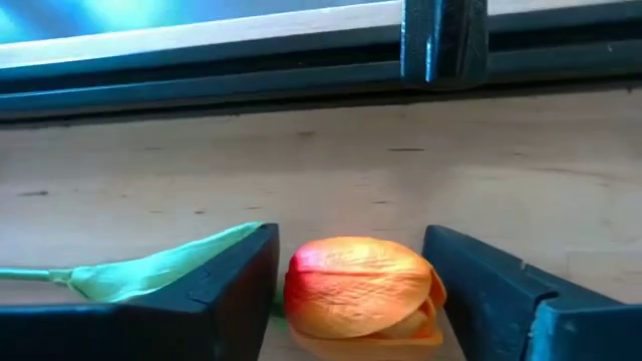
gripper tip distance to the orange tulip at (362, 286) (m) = 0.026
